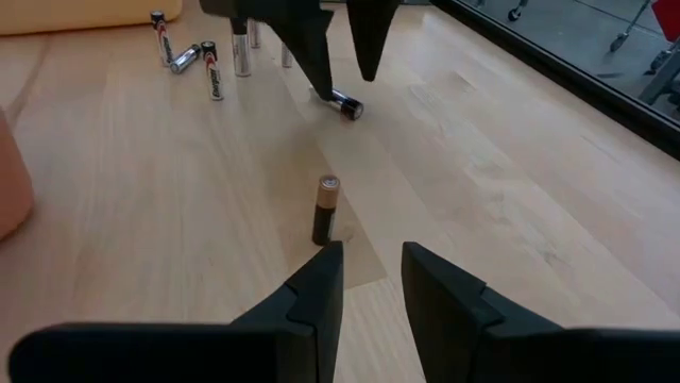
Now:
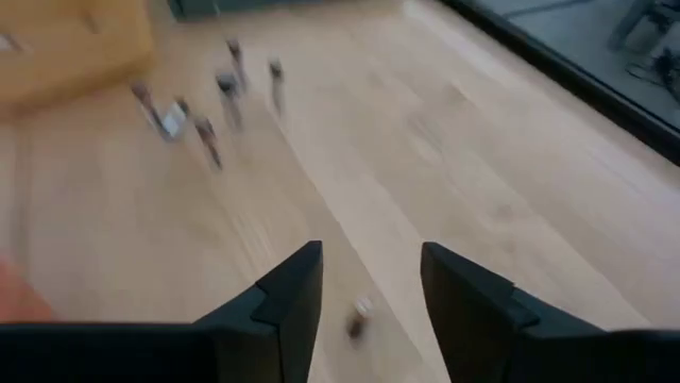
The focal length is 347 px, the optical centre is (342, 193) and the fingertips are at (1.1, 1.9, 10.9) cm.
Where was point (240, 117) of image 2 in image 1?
[248, 64]
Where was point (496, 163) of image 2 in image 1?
[491, 133]
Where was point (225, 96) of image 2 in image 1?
[238, 36]
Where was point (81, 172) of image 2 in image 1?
[86, 83]
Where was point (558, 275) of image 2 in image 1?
[544, 226]
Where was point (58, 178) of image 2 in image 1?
[63, 84]
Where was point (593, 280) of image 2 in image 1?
[580, 235]
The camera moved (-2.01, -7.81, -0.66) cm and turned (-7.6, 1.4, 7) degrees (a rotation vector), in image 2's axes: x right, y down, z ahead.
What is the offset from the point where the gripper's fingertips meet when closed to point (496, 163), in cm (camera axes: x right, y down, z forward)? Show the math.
In image 1: (491, 133)
Lens distortion: small
With the camera's turn undone = (491, 133) rotated by (7.6, -1.4, -7) degrees = (475, 67)
Shift in y = 67 - 163 = -96 px
Pixels from centre = 67 - 193 = -126 px
Depth = (focal length * move down - pixels from centre * move ahead) / shift = (347 * (-7.81) - (-126) * (-0.66)) / (-96) = (-2710.07 - 83.16) / (-96) = -2793.23 / (-96) = 29.1 cm
Right of the camera = (x - centre x) * depth / focal length = (496 - 342) * 29.1 / 347 = 12.9 cm
Down from the camera = (y - centre y) * depth / focal length = (163 - 193) * 29.1 / 347 = -2.5 cm
From the fingertips = (right, down, depth) - fingertips = (12.9, -2.5, 29.1) - (1.1, 1.9, 10.9) = (11.8, -4.4, 18.2) cm
Would closing now pinch that exact spot? no
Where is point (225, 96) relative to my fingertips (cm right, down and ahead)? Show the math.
In image 1: (238, 36)
Lens distortion: small
With the camera's turn undone = (238, 36) rotated by (7.6, -1.4, -7) degrees = (198, -9)
Shift in y = -9 - 96 = -105 px
Pixels from centre = -9 - 193 = -202 px
Depth = (focal length * move down - pixels from centre * move ahead) / shift = (347 * (-7.81) - (-202) * (-0.66)) / (-105) = (-2710.07 - 133.32) / (-105) = -2843.39 / (-105) = 27.1 cm
Right of the camera = (x - centre x) * depth / focal length = (225 - 342) * 27.1 / 347 = -9.1 cm
Down from the camera = (y - centre y) * depth / focal length = (96 - 193) * 27.1 / 347 = -7.6 cm
From the fingertips = (right, down, depth) - fingertips = (-9.1, -7.6, 27.1) - (1.1, 1.9, 10.9) = (-10.2, -9.5, 16.2) cm
Would closing now pinch that exact spot? no
